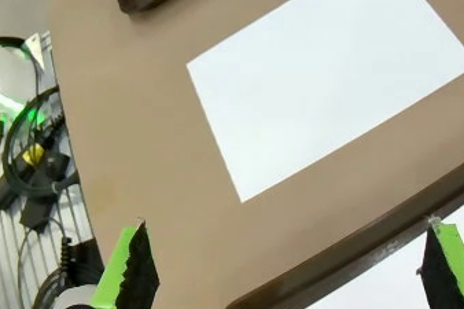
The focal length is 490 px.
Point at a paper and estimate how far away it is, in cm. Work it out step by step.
Position in the image: (343, 56)
Endpoints: (214, 134), (428, 5)
Span in the image = √((428 − 214)² + (134 − 5)²) = 250 px
Actual span ≈ 29.5 cm
Depth = focal length × actual span ÷ span in the image = 490 × 29.5 ÷ 250 = 57.8 cm
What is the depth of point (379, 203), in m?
0.480
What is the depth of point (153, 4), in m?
0.685
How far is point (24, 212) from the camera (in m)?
0.777
